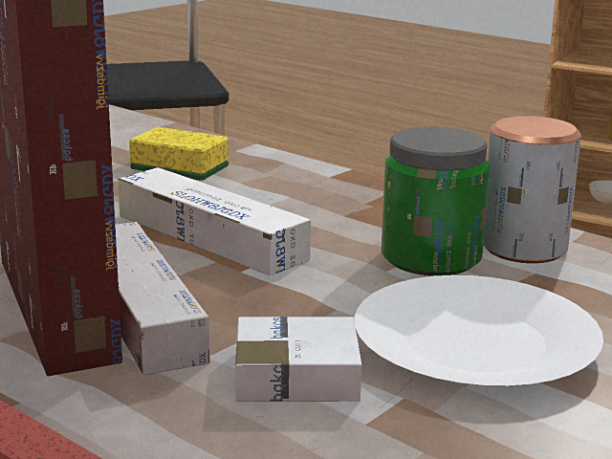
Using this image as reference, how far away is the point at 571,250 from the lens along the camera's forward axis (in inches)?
36.20

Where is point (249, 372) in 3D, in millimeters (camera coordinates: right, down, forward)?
(-36, 90, 663)

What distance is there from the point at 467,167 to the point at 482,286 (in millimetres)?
95

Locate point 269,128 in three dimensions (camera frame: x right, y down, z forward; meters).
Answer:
(-0.142, -0.388, 4.065)

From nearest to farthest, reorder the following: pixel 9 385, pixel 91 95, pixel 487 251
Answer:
pixel 91 95 → pixel 9 385 → pixel 487 251

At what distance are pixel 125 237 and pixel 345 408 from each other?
10.21 inches

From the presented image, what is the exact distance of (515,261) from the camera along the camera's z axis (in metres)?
0.891

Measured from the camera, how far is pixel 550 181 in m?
0.860

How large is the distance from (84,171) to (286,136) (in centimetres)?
332.7

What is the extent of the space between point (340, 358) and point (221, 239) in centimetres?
24.6

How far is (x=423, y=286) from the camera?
2.657ft

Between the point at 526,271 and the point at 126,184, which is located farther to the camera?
the point at 126,184

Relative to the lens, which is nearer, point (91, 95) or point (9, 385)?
point (91, 95)

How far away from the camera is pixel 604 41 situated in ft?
7.615

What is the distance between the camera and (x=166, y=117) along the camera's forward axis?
419.7cm

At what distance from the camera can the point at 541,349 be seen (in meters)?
0.736

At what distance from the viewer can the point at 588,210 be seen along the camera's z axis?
2.301m
